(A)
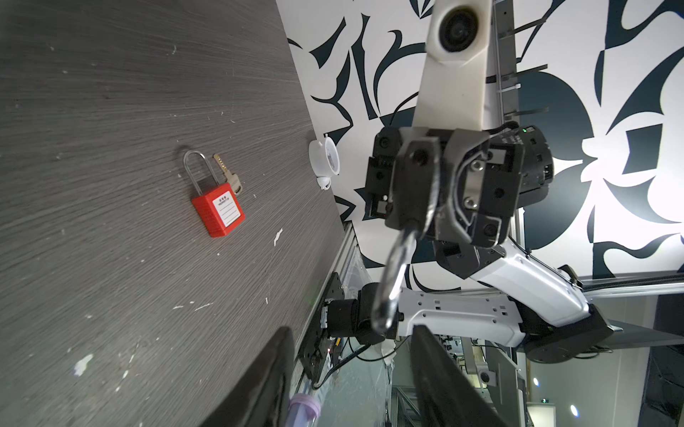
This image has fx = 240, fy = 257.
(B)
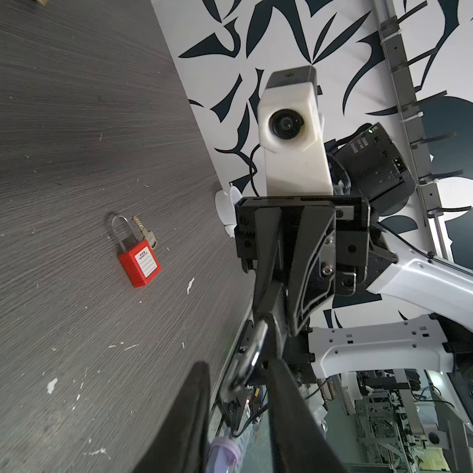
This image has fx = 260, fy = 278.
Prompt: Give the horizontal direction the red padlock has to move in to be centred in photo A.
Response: Right.

